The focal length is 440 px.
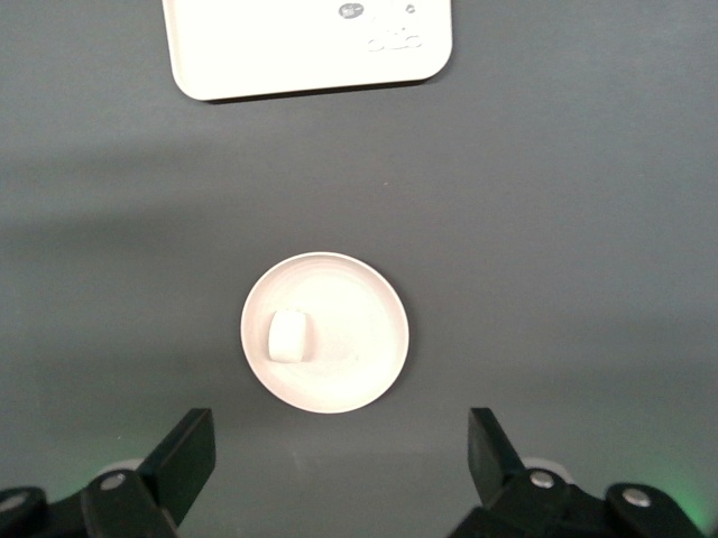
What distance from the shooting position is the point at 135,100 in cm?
49.8

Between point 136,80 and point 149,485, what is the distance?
511mm

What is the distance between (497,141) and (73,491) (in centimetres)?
73.0

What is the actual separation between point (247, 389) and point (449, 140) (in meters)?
0.392

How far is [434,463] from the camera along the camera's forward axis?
556 millimetres

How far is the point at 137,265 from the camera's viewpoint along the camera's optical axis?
536mm

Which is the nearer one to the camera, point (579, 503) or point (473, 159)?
point (579, 503)

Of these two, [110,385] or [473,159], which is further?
[110,385]

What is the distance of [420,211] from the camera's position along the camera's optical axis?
49.8 cm

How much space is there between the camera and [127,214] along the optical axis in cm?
52.5

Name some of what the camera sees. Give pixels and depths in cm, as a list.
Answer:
- plate [347, 359]: 52.9 cm
- bun [291, 336]: 49.2 cm
- tray [293, 50]: 47.2 cm

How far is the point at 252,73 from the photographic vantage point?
480 millimetres

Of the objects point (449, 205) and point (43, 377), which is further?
point (43, 377)

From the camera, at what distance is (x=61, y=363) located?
1.871 feet

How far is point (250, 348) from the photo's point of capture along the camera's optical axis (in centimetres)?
52.3

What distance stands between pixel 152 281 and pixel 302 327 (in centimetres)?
20.3

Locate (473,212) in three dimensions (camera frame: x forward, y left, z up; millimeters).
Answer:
(494, -127, 66)

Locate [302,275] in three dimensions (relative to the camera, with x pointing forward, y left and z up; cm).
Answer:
(50.9, 7.0, -0.5)
